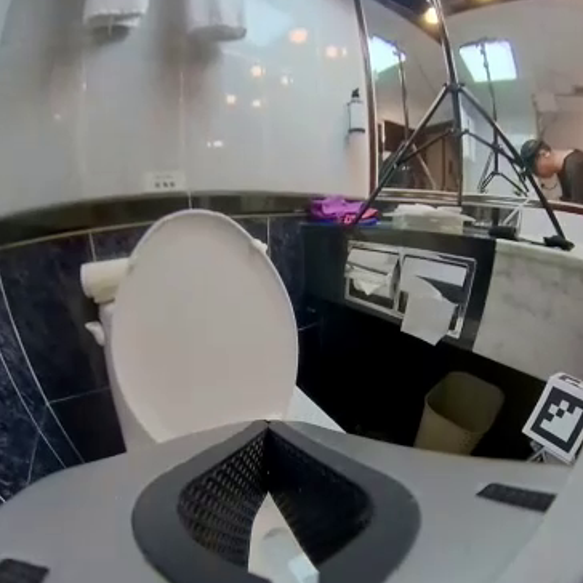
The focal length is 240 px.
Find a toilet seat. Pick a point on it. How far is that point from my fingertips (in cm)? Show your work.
Where the fingertips would meet: pixel (280, 410), depth ≈ 11.0 cm
Toilet seat: pixel (202, 335), depth ≈ 42.6 cm
Ahead = object depth - fingertip depth = 42.6 - 11.0 = 31.6 cm
Right of the fingertips ≈ -11.8 cm
Down from the fingertips ≈ 1.2 cm
Total distance = √(ahead² + right² + down²) = √(31.6² + (-11.8)² + 1.2²) = 33.8 cm
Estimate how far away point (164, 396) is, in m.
0.387
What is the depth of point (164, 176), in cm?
50.9
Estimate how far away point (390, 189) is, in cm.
85.1
